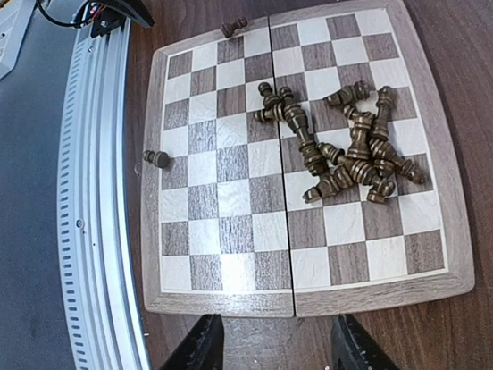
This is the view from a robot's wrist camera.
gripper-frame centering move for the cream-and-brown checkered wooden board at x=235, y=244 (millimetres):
left by 32, then down by 66
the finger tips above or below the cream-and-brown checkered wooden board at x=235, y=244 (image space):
below
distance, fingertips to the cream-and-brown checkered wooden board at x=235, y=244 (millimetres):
153
